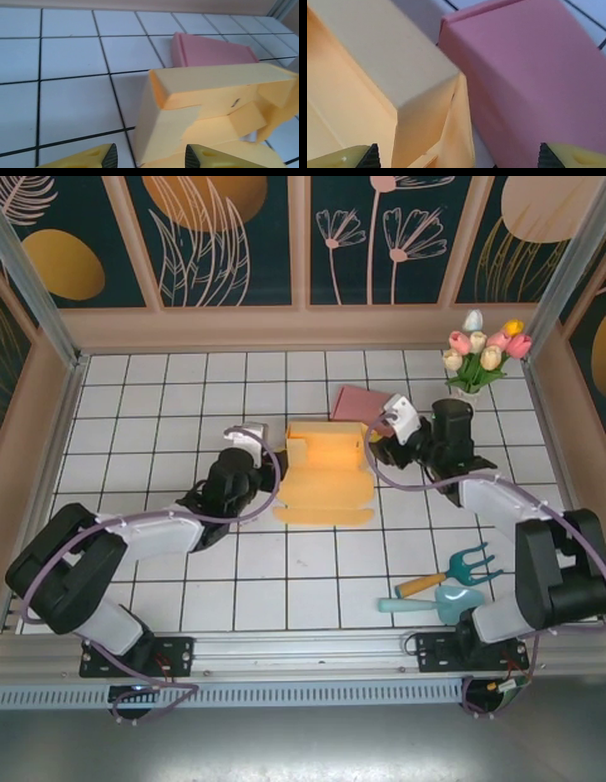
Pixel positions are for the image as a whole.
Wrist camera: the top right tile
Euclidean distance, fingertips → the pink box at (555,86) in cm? 15.4 cm
